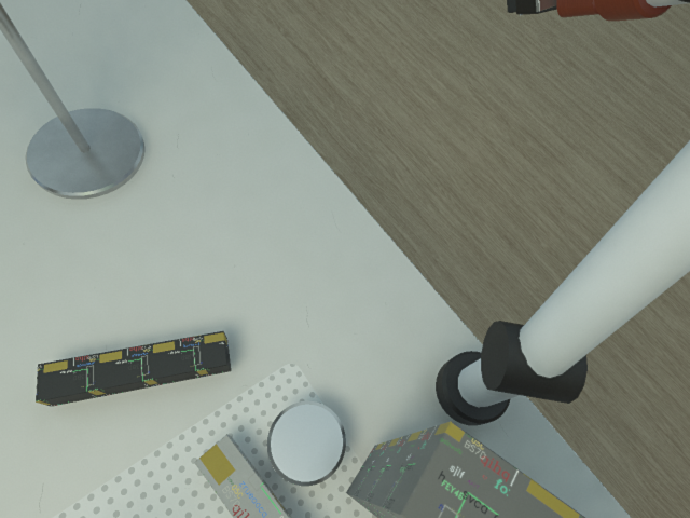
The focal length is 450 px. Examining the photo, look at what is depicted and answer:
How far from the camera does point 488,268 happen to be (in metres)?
1.435

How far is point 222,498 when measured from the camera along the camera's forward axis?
44.6cm

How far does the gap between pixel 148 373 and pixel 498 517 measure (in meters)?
0.386

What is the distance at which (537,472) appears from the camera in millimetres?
524

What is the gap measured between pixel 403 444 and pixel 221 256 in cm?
35.3

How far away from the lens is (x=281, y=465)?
467 mm

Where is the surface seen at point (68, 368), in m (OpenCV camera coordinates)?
(-0.299, 0.118, 0.484)

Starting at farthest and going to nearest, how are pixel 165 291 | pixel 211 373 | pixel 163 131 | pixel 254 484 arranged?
pixel 163 131 > pixel 165 291 > pixel 211 373 > pixel 254 484

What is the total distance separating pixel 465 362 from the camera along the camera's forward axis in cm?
53.5

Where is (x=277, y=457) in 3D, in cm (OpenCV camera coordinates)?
(-7.1, 20.8, 47.0)

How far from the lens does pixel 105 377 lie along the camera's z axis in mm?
484

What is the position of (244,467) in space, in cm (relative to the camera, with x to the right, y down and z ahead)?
(-10.3, 21.4, 45.9)

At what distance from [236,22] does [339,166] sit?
79.3cm

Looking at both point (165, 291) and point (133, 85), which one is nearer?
point (165, 291)

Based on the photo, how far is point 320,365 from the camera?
55.0cm

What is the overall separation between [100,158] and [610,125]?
184.1 centimetres

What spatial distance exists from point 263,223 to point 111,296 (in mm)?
212

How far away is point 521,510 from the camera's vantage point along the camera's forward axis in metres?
0.252

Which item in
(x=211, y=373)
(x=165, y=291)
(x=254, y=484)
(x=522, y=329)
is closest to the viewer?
(x=522, y=329)

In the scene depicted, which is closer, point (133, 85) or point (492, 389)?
point (492, 389)

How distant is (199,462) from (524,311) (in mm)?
1164

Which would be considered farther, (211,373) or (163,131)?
(163,131)

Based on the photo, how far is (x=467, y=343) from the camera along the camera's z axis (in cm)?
58.2
